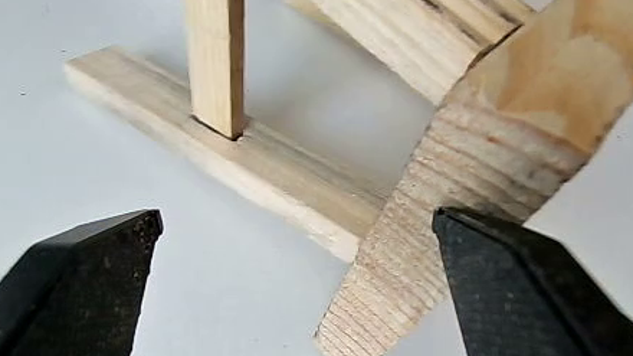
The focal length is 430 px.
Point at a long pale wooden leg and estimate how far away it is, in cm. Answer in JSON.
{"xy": [533, 110], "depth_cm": 8.3}
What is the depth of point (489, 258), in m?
0.07
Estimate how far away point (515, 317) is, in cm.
6.7
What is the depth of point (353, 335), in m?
0.16
